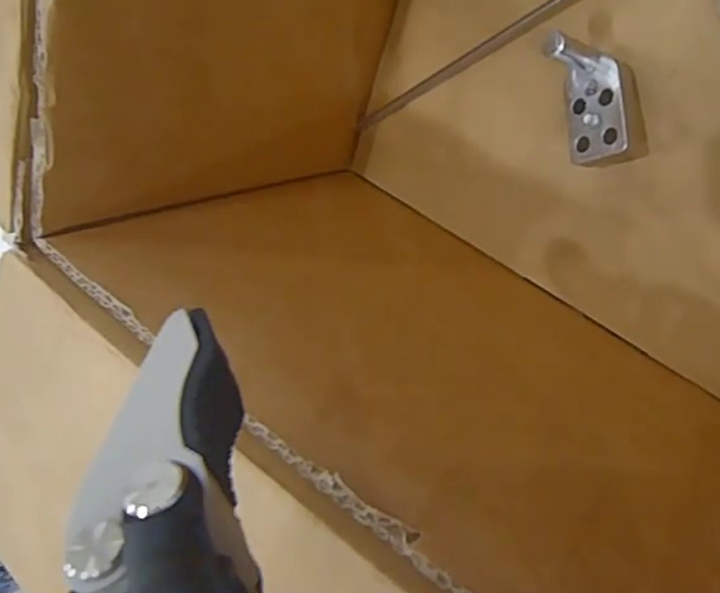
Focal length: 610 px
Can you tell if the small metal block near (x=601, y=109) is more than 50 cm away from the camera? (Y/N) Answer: N
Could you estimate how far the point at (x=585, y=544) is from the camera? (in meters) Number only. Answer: 0.172
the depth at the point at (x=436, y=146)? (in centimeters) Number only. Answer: 28.3
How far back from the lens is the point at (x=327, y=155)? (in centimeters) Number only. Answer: 30.5
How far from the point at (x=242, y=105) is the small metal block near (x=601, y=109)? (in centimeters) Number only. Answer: 14.1
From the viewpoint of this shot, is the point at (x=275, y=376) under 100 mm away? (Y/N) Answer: N
